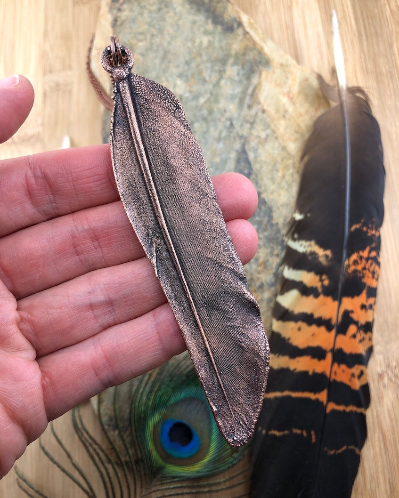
What's the copper electroformed feather pendant @ (188,243)'s width? Report lengths in metres. Format: JSON
Answer:
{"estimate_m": 0.023}
Need the copper electroformed feather pendant @ (188,243)'s length. Report lengths in metres. Format: JSON
Answer:
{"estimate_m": 0.123}
What distance is the copper electroformed feather pendant @ (188,243) from the camera at? Report lengths in metres. Format: JSON
Answer:
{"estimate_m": 0.183}
